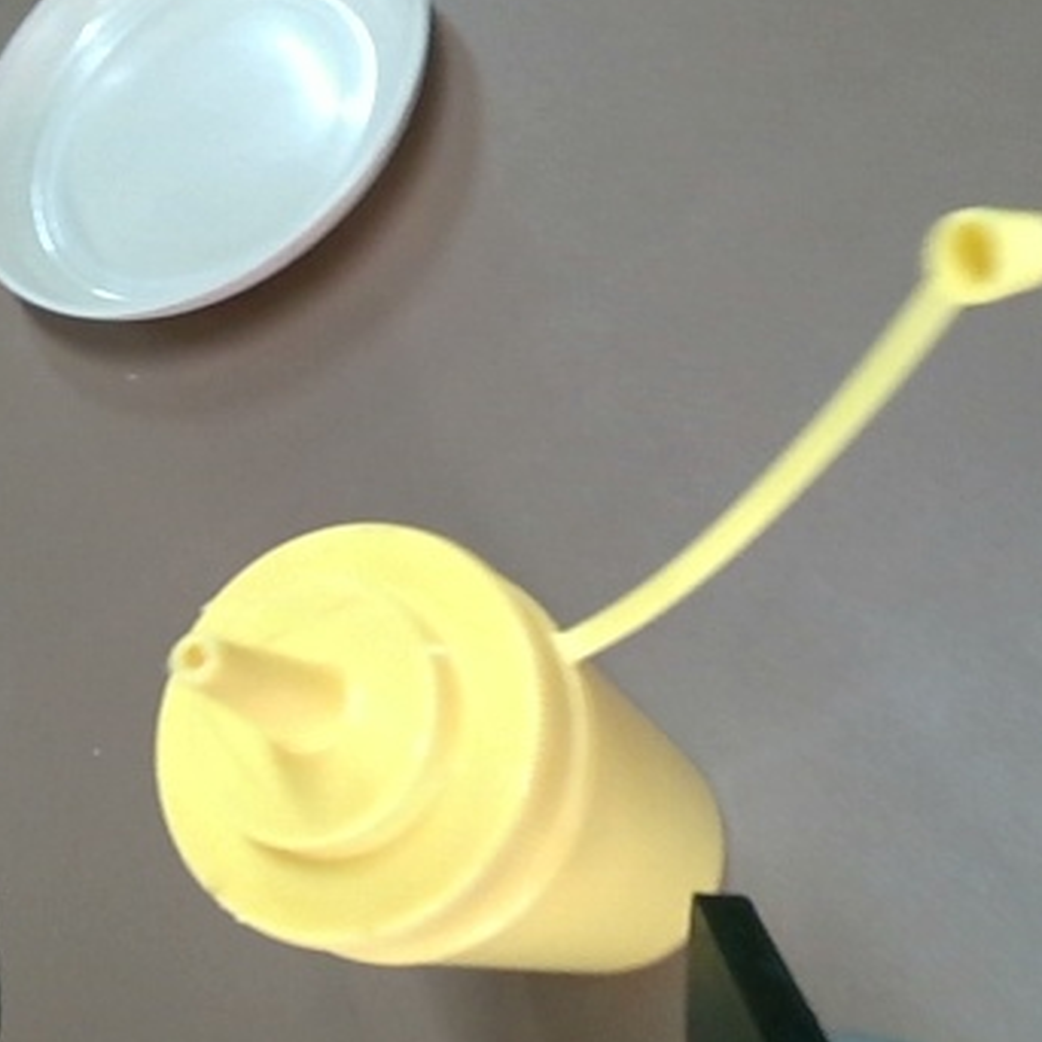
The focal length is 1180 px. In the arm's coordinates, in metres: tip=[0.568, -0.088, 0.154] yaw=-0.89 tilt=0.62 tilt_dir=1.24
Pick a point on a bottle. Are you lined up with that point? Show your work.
Bottle: at (425, 751)
Spot straight below the gripper: (353, 921)
Gap right in the image ≈ 0.017 m
Gap up in the image ≈ 0.020 m
Image right, in the arm's axes = (cos(yaw), sin(yaw)) = (cos(-0.89), sin(-0.89)) = (0.629, -0.777)
Image up, in the arm's axes = (-sin(yaw), cos(yaw)) = (0.777, 0.629)
Move = gap right × image right + gap up × image up = 0.017 × (0.629, -0.777) + 0.020 × (0.777, 0.629) = (0.026, -0.001) m
Goal = tip + move = (0.568, -0.088) + (0.026, -0.001) = (0.594, -0.089) m
Length of the move = √(0.026² + (-0.001)²) = 0.026 m
Lined up (within 0.02 m)? 0.026 ≥ 0.02, so no
